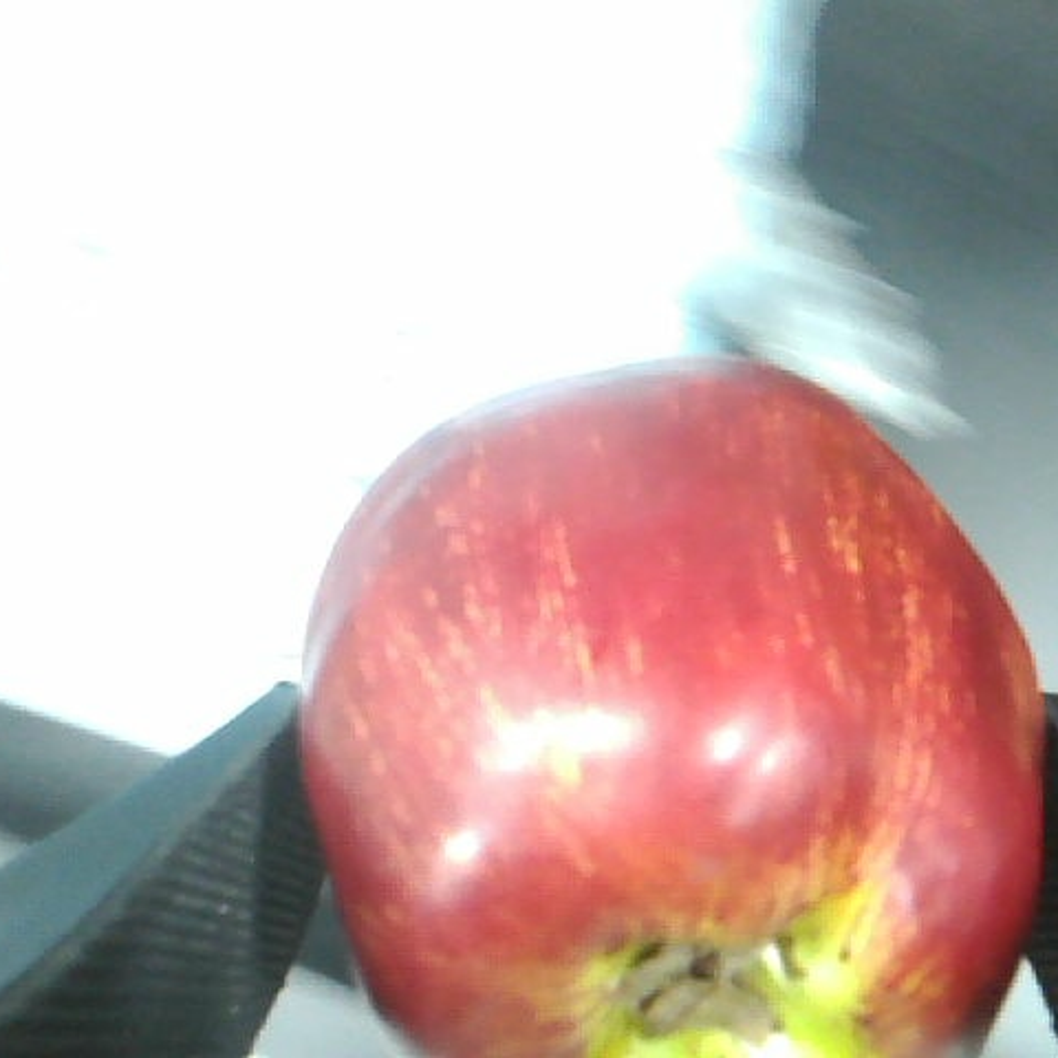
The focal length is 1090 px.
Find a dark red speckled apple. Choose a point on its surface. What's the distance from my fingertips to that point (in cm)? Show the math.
Where the fingertips would meet: at (685, 763), depth ≈ 12.0 cm
Dark red speckled apple: at (673, 638), depth ≈ 8.6 cm
Ahead = object depth - fingertip depth = 8.6 - 12.0 = -3.4 cm
Right of the fingertips ≈ -0.1 cm
Down from the fingertips ≈ -1.8 cm
Straight-line distance = √(ahead² + right² + down²) = √((-3.4)² + (-0.1)² + (-1.8)²) = 3.8 cm
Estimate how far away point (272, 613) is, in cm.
27.0
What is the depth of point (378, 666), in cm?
9.3
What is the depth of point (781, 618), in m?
0.089
